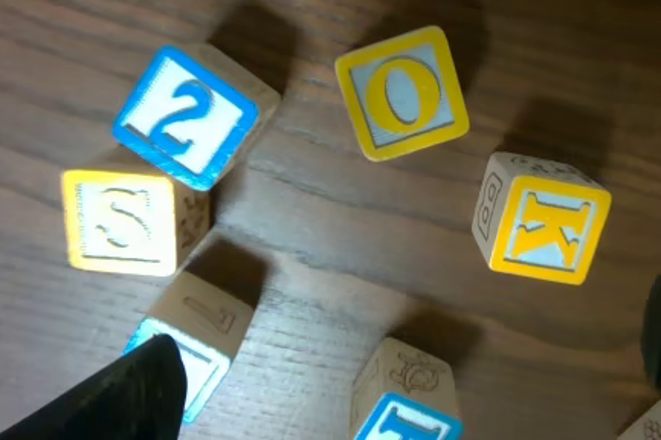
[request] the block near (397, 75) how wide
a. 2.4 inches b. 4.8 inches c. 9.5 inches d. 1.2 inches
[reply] d.
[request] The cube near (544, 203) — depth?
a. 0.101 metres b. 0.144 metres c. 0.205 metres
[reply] b.
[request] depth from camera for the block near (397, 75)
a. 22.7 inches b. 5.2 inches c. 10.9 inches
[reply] b.
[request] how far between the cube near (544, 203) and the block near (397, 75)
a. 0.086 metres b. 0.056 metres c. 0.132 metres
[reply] b.
